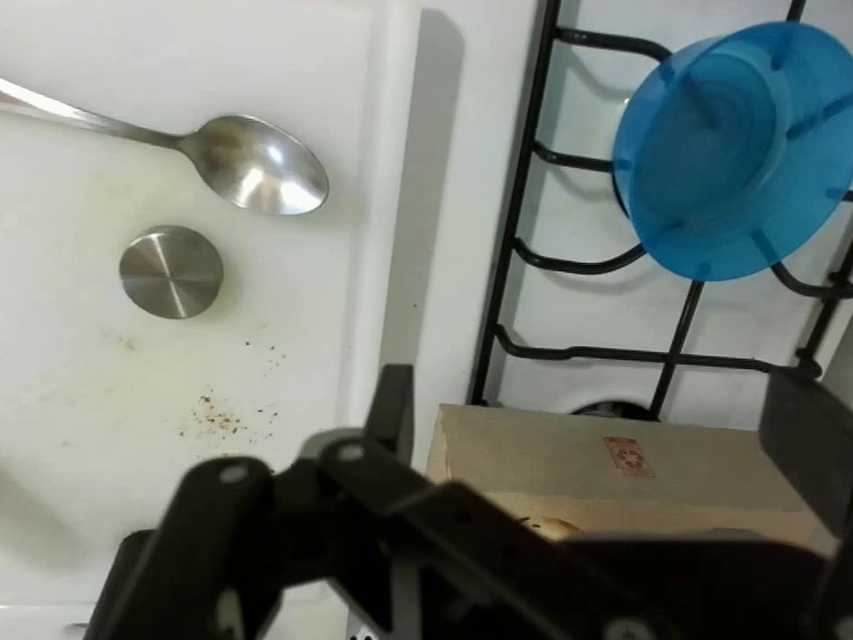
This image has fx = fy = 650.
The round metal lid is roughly 4.5 cm across.
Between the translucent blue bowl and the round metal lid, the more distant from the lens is the translucent blue bowl.
